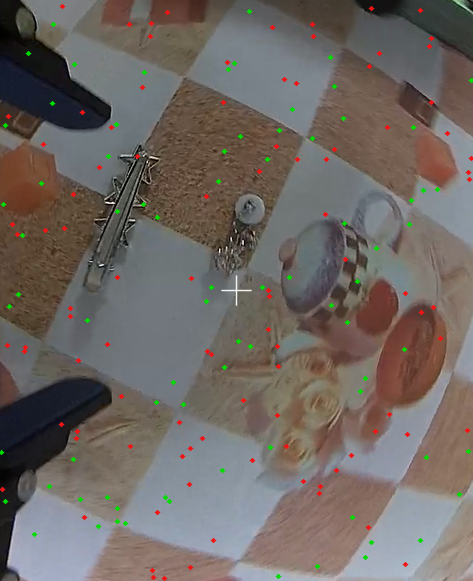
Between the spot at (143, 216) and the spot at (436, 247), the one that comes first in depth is the spot at (143, 216).
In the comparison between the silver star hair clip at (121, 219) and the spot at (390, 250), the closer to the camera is the silver star hair clip at (121, 219).
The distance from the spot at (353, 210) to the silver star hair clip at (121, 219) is 10.4 cm.
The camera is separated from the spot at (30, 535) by 14.3 cm.
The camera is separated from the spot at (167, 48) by 15.6 cm.
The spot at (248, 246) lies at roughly 16.3 cm from the camera.
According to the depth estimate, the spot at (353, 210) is 17.3 cm from the camera.
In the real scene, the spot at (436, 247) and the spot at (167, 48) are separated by 16.8 cm, point to point.
